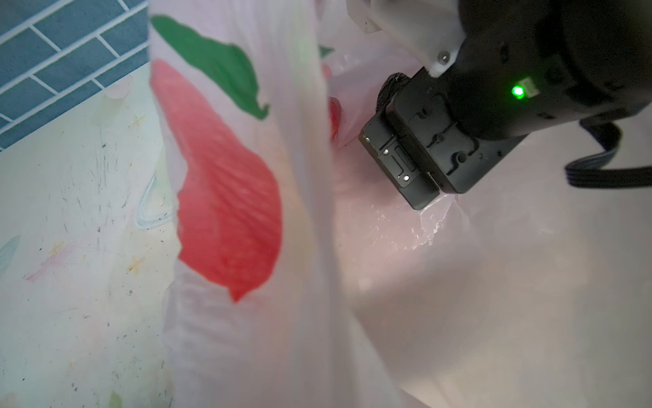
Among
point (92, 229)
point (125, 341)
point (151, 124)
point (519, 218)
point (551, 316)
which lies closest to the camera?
point (551, 316)

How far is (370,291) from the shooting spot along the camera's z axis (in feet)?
0.696

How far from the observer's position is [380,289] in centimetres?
21.1

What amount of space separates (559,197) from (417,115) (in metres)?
0.195

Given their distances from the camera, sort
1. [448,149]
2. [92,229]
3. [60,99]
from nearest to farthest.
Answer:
[448,149]
[92,229]
[60,99]

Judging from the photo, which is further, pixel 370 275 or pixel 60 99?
pixel 60 99

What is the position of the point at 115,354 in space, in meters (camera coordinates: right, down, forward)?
(-0.213, 0.132, 0.238)

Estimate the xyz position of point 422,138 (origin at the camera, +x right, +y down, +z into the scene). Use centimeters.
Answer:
(5.4, -3.9, 11.9)

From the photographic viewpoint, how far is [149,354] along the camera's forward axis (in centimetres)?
23.2

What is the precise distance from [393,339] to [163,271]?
0.823 feet

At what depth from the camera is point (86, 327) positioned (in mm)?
254

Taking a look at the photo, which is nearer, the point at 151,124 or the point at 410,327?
the point at 410,327

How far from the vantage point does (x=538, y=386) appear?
0.560ft

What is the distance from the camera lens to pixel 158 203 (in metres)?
0.289

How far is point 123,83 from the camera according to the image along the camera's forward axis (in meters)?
0.379

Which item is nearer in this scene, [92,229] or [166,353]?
[166,353]

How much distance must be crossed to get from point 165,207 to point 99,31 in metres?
0.307

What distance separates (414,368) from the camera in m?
0.188

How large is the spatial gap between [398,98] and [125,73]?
1.712ft

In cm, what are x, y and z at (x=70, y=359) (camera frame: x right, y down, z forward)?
(-26.9, 14.2, 24.5)

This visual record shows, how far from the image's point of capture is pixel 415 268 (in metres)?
0.211

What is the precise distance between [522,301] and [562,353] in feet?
0.129

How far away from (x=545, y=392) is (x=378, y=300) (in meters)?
0.131
